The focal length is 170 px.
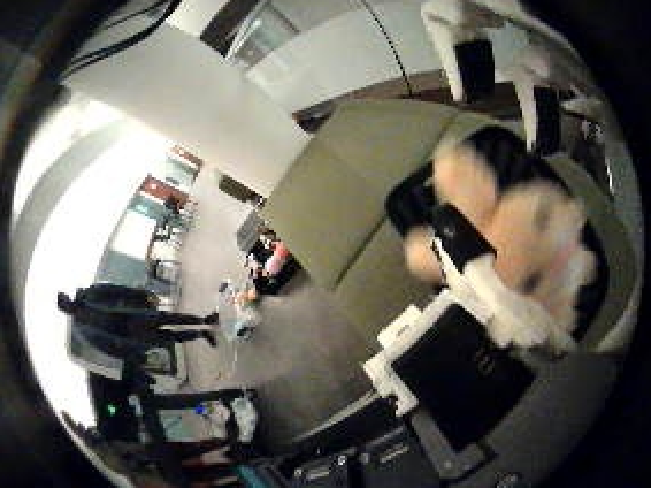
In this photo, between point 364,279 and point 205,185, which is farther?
point 205,185

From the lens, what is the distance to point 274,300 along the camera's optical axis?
1.248m

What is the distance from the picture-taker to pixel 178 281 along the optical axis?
3.589 m

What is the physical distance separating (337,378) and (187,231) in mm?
5792

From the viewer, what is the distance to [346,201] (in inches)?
21.12

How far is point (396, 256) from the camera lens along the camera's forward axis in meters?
0.400

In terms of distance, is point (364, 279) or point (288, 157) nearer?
point (364, 279)

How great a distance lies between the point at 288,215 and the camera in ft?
2.264

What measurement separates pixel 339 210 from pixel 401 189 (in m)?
0.268

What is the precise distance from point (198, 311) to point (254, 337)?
5.690 ft

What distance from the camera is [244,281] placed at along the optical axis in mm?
1668

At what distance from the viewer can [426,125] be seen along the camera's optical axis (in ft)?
1.457

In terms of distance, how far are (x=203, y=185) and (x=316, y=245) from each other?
650.8cm

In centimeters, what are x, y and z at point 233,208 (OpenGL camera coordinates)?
(-145.4, 56.8, -252.4)

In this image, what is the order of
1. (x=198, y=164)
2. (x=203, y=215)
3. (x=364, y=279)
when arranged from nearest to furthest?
(x=364, y=279)
(x=203, y=215)
(x=198, y=164)

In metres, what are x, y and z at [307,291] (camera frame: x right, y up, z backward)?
(-0.120, -0.308, -1.103)

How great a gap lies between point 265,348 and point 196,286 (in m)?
2.309

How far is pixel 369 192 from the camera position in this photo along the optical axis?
496mm

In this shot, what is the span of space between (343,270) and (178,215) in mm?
6060

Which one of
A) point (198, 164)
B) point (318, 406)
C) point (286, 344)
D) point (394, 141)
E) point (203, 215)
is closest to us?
point (394, 141)

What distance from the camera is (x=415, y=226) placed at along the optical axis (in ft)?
1.166

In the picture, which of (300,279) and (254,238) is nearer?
(300,279)

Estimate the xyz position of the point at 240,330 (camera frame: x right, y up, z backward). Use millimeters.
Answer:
(-648, -653, -1149)
